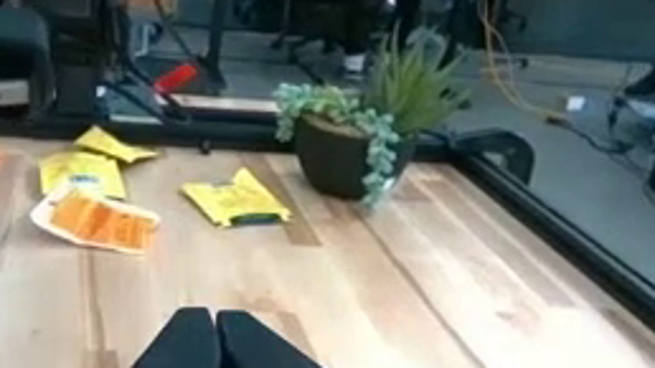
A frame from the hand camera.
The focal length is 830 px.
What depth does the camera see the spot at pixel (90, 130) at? about 72.1 cm
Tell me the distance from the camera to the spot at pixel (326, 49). about 473.3 cm
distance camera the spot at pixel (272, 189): about 68.8 cm
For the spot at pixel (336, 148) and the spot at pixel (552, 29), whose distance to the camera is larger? the spot at pixel (552, 29)
